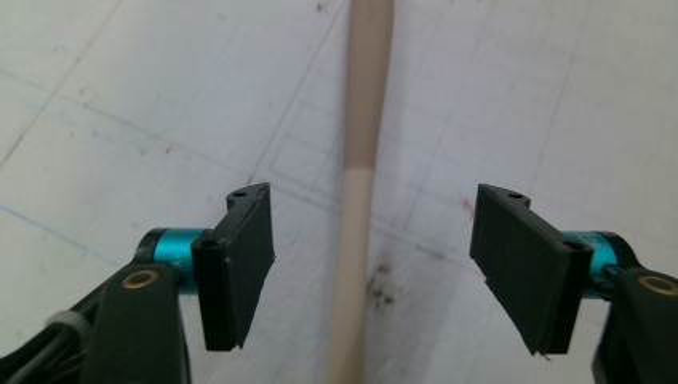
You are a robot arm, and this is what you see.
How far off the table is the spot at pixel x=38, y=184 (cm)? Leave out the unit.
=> 0.0
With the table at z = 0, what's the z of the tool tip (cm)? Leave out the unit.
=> 4.8
